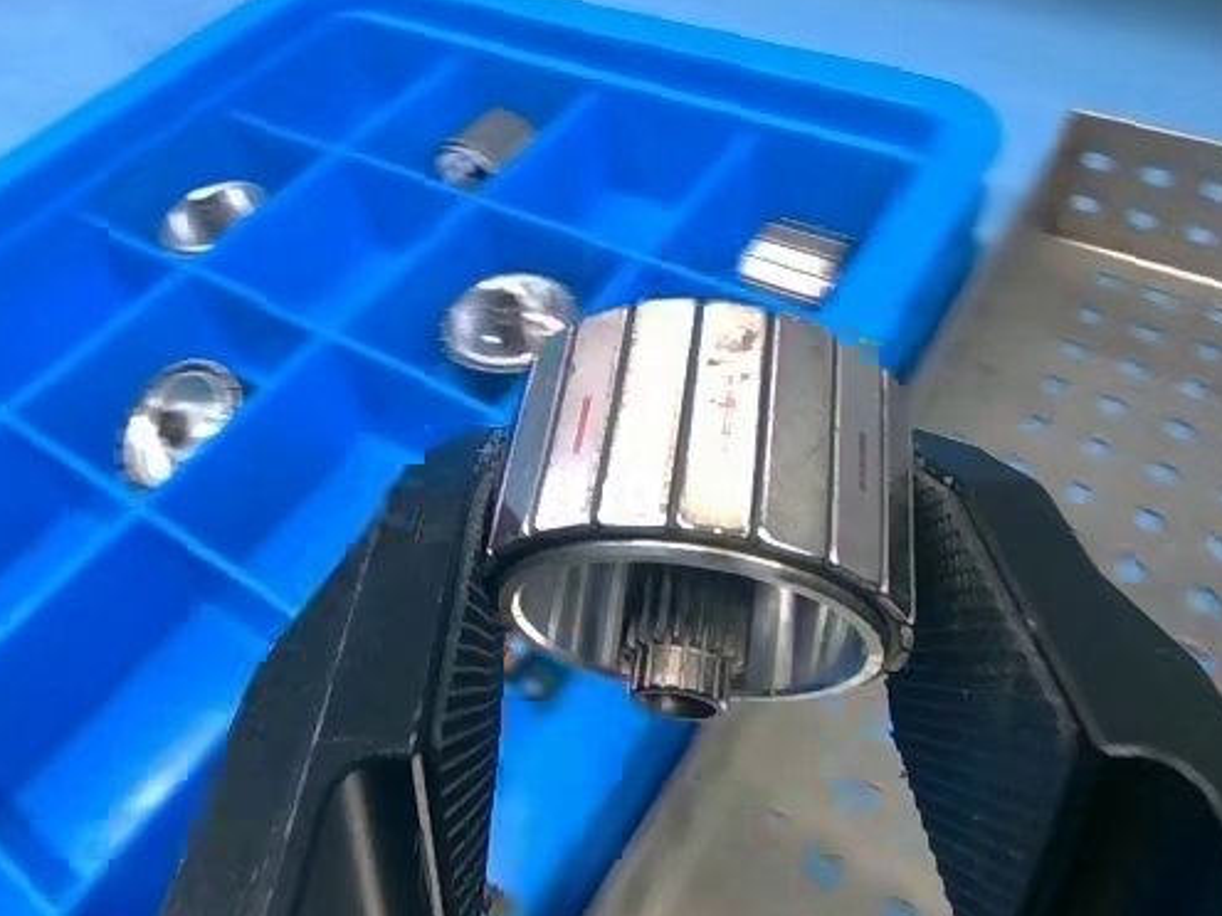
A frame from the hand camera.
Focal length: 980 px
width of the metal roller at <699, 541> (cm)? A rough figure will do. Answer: 3 centimeters.
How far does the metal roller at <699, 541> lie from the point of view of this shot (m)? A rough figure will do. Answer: 0.07 meters.
